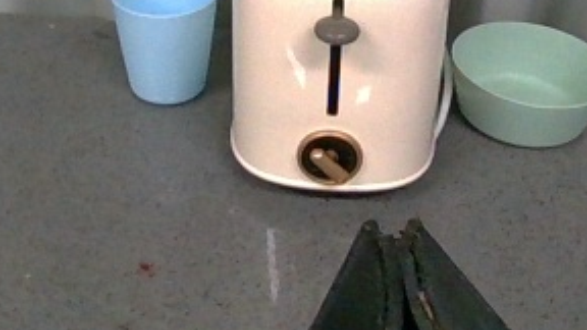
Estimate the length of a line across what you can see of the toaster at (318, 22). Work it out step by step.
True size ≈ 12.2 cm
Edge pixels: (232, 21), (444, 24)
Apparent size = √((444 - 232)² + (24 - 21)²) = 212 px
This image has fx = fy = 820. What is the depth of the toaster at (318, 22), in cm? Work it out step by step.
Depth = focal length · true size / apparent size = 820 · 12.2 / 212 = 47.2 cm
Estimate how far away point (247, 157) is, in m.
0.522
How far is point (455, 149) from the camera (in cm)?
58.4
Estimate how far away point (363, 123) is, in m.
0.481
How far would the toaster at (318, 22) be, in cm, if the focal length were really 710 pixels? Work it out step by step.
Depth = focal length · true size / apparent size = 710 · 12.2 / 212 = 40.9 cm
